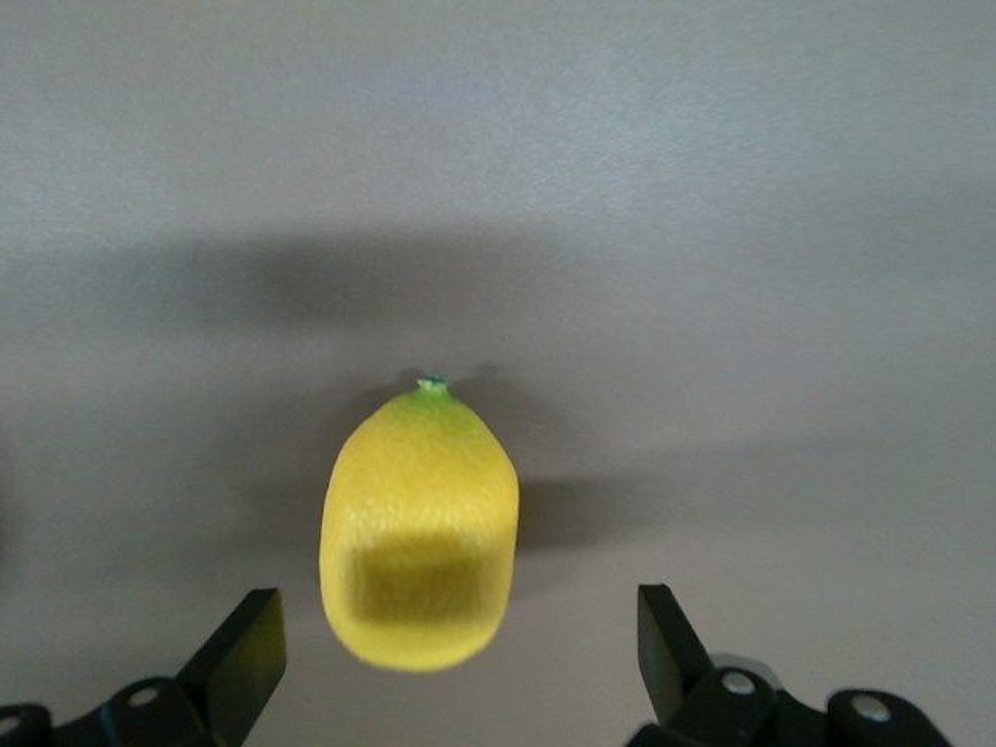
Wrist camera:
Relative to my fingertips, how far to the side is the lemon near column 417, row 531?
Left 1.1cm
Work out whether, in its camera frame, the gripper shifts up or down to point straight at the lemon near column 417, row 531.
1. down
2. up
2
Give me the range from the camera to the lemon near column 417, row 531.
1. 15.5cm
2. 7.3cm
1
